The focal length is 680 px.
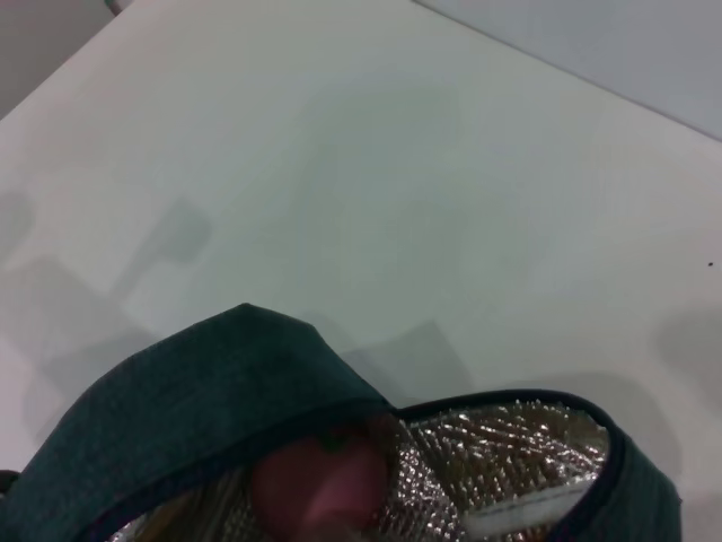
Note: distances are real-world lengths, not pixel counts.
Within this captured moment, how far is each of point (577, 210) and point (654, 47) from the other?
9.6cm

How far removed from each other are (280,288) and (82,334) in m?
0.15

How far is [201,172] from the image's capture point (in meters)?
0.51

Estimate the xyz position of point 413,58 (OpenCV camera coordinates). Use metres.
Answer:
(0.033, -0.157, 0.501)

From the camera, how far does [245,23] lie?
57.6 cm

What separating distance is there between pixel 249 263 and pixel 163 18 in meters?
0.29

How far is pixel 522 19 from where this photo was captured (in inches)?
17.01

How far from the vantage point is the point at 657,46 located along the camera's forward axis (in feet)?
1.20

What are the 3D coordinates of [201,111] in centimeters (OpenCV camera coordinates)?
(-13.2, -12.8, 54.2)

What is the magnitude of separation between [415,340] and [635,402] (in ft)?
0.40

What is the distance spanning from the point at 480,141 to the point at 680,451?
221 mm

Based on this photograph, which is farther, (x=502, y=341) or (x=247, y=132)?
(x=247, y=132)

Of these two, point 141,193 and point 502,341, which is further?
point 141,193

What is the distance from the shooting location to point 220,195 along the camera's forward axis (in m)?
0.50

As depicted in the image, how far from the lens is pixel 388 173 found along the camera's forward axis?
0.46 m

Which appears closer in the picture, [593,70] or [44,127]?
[593,70]

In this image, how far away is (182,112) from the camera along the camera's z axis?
548 millimetres

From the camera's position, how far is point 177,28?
599 mm

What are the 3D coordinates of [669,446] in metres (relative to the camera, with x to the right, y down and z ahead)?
(0.147, 0.085, 0.338)

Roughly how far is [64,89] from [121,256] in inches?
8.10

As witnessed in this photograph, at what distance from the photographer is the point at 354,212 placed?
0.45 meters
